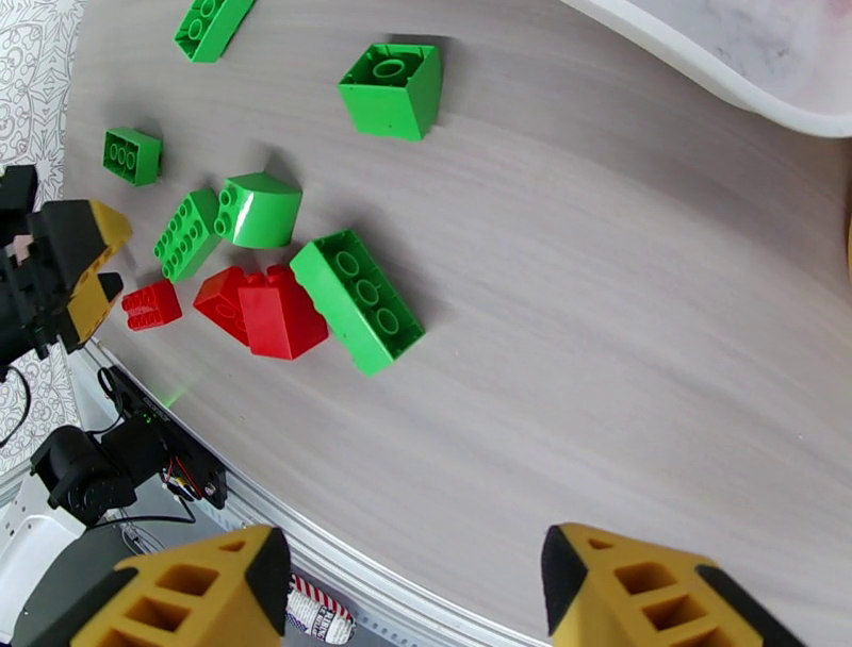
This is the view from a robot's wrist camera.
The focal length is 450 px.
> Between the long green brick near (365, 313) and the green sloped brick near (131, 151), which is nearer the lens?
the long green brick
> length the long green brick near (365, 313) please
about 6.3 cm
